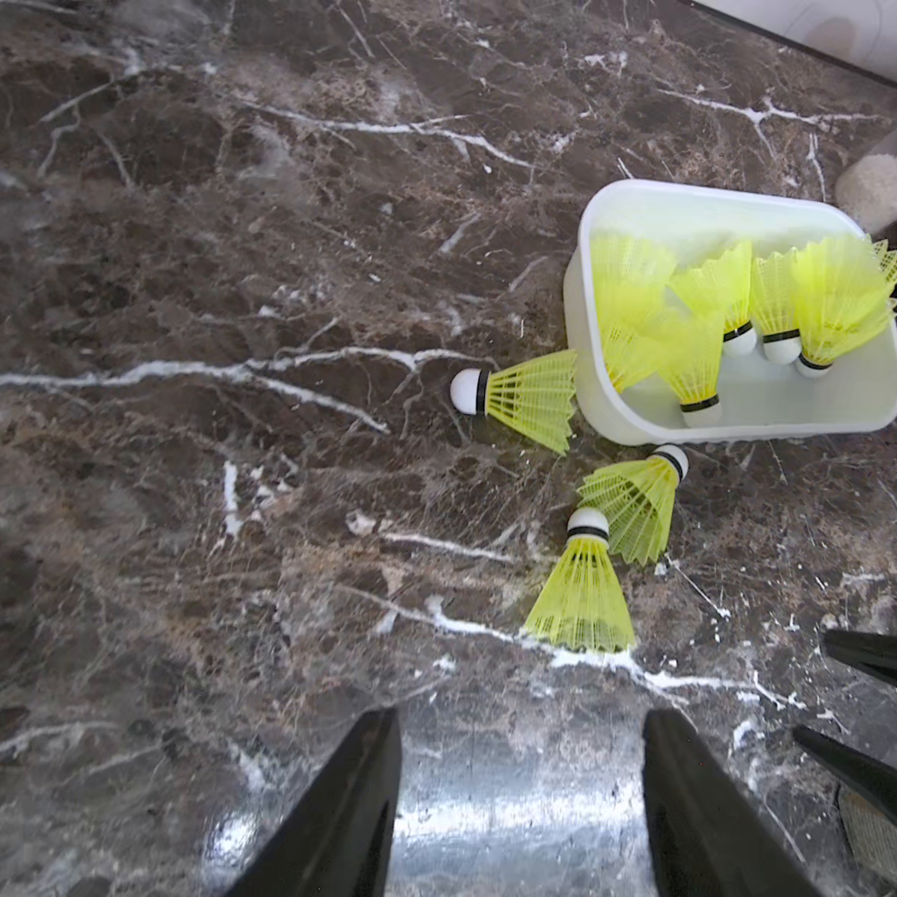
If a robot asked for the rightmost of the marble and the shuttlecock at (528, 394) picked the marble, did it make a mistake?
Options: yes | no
yes
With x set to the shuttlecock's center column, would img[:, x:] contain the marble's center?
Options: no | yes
no
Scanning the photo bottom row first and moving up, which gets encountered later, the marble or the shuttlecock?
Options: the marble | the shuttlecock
the marble
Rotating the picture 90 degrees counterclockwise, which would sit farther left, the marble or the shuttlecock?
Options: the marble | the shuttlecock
the marble
